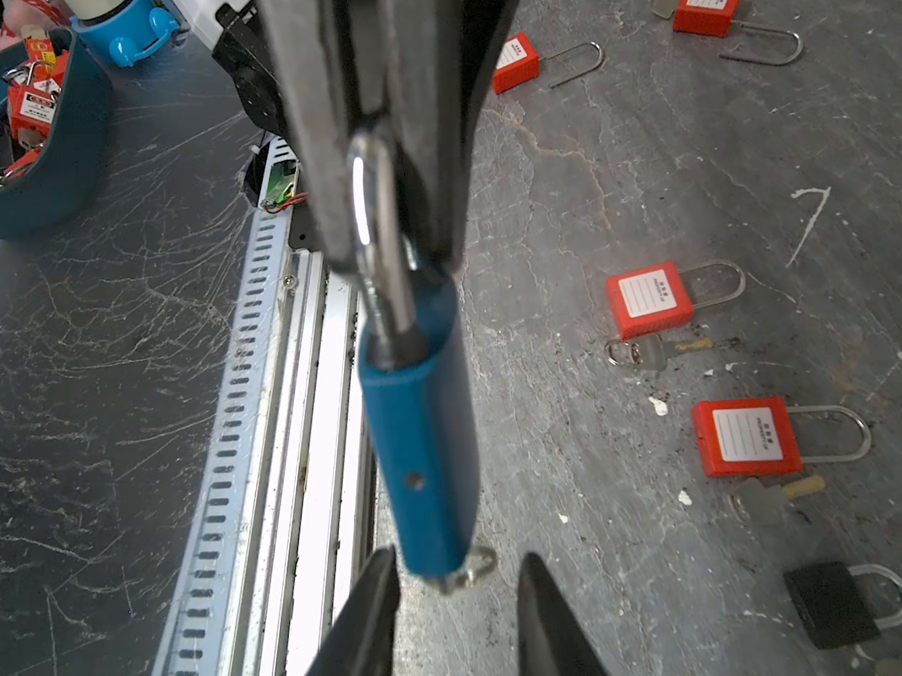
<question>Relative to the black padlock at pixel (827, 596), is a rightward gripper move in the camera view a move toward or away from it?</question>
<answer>Toward</answer>
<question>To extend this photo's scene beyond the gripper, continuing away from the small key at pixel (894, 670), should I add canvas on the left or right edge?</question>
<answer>Left</answer>
